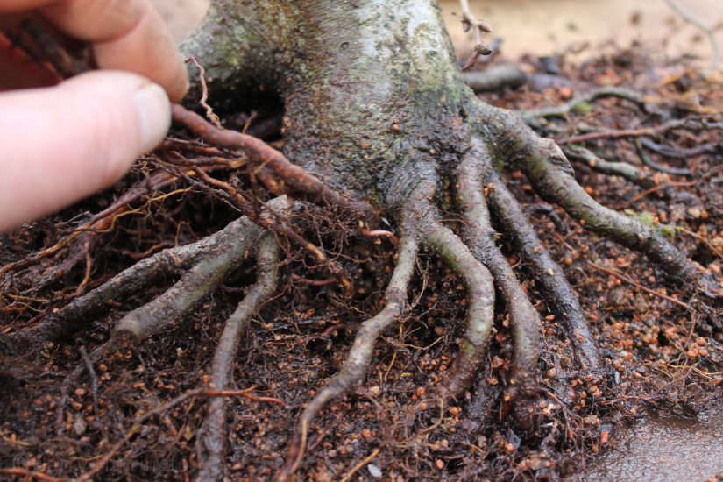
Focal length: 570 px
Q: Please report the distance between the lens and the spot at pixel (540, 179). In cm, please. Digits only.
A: 15.2
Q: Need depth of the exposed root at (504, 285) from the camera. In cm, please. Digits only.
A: 13.2
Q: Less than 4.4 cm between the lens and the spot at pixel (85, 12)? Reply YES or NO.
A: NO
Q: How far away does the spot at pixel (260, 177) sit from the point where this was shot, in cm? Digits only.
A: 11.2
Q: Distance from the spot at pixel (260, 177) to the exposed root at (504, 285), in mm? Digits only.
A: 61
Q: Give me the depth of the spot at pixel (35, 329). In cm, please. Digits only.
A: 12.6
